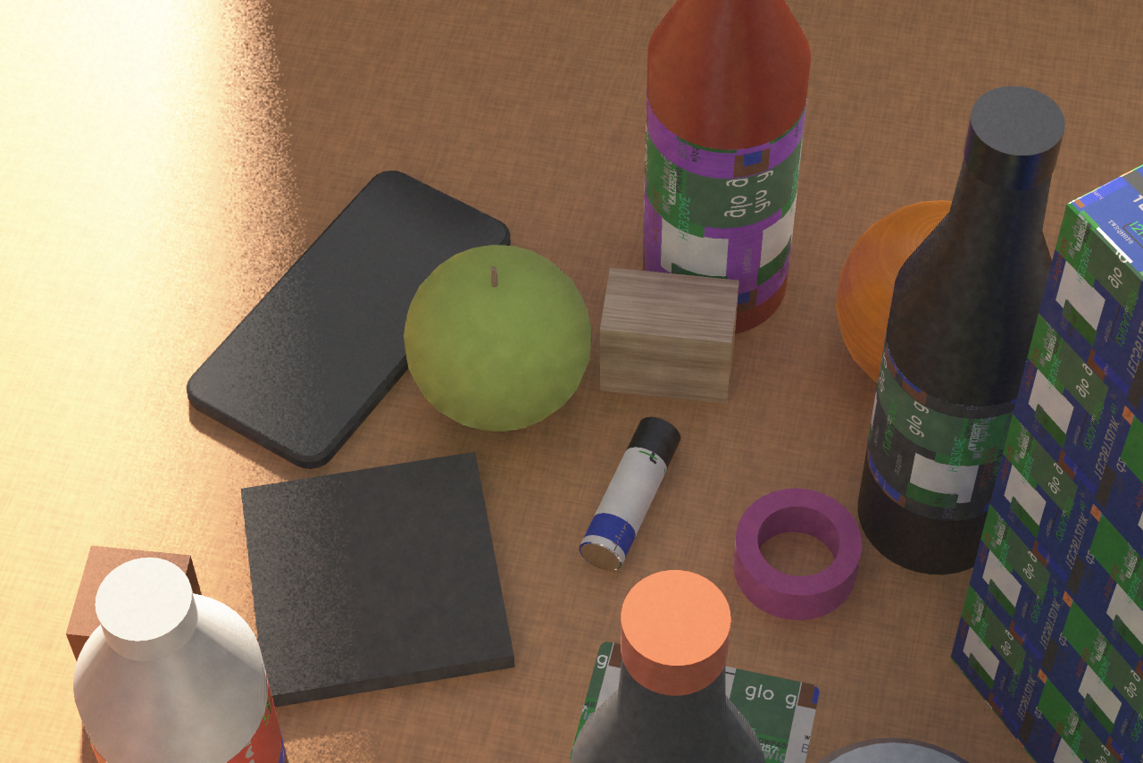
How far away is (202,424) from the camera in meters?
0.939

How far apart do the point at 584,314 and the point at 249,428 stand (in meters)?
0.146

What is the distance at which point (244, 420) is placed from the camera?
0.930 meters

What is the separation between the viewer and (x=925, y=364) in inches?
31.19

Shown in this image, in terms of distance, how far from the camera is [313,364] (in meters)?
0.947

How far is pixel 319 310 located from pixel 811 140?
23.9 cm

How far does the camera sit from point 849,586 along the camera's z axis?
0.881 m

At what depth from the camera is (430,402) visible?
3.004ft

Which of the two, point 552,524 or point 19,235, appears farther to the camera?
point 19,235

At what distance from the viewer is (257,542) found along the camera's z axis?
89.4cm

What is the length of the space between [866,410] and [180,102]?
13.80 inches

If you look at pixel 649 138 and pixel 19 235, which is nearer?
pixel 649 138

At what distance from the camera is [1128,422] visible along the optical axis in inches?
26.63

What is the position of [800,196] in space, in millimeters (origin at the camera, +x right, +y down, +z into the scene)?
(102, -83, 1008)

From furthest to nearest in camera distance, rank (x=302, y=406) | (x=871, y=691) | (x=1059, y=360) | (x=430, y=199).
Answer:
1. (x=430, y=199)
2. (x=302, y=406)
3. (x=871, y=691)
4. (x=1059, y=360)

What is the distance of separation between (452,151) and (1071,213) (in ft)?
1.399

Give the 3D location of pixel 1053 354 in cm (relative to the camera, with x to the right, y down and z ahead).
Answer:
(14.8, -0.8, 69.8)
